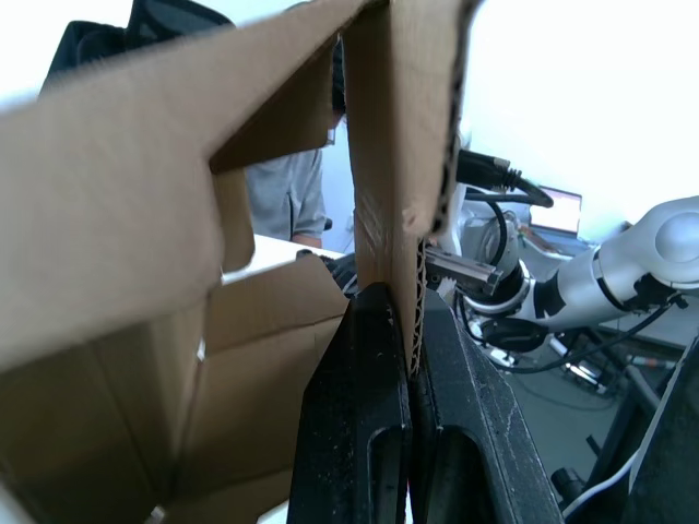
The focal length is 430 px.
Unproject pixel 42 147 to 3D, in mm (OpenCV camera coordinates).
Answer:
(-47, -17, 65)

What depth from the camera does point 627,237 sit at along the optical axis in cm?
33.7

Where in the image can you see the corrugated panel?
(398, 218)

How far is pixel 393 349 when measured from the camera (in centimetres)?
6.8

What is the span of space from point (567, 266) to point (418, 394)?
371 mm

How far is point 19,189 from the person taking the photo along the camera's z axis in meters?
0.065

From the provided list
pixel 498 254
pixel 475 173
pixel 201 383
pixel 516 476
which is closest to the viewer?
pixel 516 476

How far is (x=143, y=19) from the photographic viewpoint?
0.888 meters

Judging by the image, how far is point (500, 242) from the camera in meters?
0.339

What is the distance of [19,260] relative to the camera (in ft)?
0.218

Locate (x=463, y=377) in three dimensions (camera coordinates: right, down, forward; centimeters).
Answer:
(1.7, 1.8, 6.4)

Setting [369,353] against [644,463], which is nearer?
[369,353]

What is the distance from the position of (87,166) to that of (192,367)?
0.105 metres

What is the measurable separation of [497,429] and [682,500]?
375mm

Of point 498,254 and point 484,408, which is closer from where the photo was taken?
point 484,408

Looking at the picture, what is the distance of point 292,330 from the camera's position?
0.172m

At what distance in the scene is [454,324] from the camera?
0.241 ft

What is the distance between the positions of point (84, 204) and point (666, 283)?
36.8 centimetres
